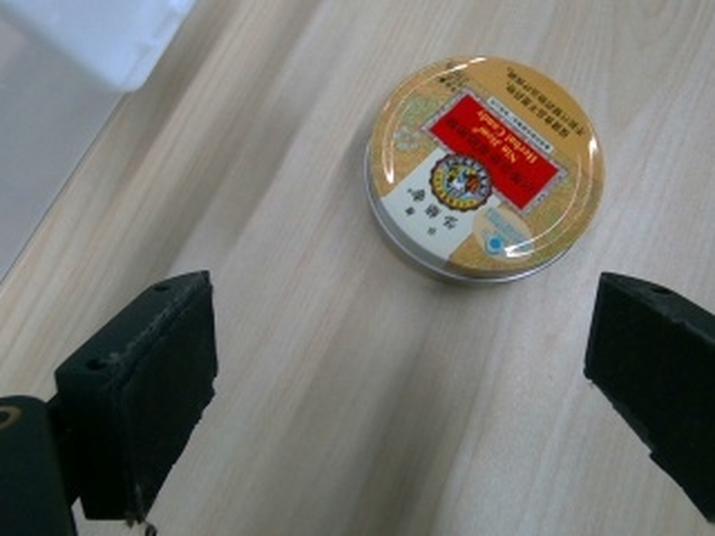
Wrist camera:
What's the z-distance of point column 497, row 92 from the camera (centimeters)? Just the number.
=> 14.9
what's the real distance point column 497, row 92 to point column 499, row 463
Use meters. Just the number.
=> 0.113
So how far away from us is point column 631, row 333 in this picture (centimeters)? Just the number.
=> 8.4
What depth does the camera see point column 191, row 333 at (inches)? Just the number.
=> 3.3
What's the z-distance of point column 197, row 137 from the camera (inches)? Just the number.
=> 6.6
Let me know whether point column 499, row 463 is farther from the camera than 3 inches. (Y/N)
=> Y.
